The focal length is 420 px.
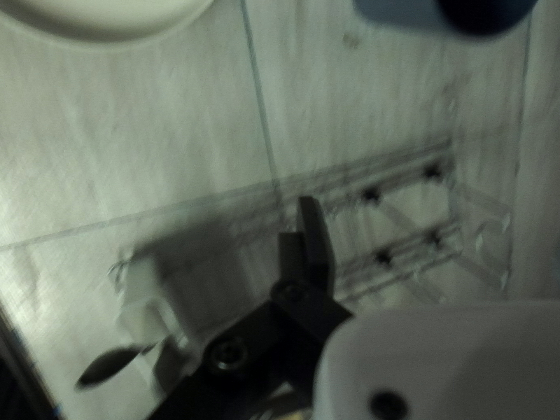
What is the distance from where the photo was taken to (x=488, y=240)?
565 millimetres

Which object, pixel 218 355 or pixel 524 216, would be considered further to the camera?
pixel 524 216

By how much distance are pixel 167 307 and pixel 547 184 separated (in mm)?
499

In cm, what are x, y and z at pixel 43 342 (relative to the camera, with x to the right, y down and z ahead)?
(-26.1, 14.6, 45.5)

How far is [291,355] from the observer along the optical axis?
108 millimetres

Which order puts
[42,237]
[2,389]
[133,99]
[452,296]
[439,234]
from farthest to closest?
[2,389]
[452,296]
[439,234]
[42,237]
[133,99]

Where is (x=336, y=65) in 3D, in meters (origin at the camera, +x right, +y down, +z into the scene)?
(0.057, -0.145, 0.421)

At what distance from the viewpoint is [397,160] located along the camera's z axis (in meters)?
0.480

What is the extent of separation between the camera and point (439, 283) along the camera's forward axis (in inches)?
22.56

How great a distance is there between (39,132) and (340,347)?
0.386 meters

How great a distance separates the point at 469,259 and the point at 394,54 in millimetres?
298

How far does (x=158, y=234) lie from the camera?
441 millimetres

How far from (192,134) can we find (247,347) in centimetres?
33.8

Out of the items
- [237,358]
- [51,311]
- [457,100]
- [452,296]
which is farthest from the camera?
[452,296]

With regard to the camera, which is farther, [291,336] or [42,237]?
[42,237]

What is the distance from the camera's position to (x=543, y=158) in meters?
0.536

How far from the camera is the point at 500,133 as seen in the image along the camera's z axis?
50.4 centimetres

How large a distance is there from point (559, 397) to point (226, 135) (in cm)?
38.0

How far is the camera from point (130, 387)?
50.8 cm

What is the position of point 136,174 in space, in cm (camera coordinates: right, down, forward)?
(-14.2, -3.6, 41.1)

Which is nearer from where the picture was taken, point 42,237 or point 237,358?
point 237,358

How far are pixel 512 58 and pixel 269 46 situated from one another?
0.277 metres

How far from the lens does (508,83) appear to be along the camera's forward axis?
1.578 feet
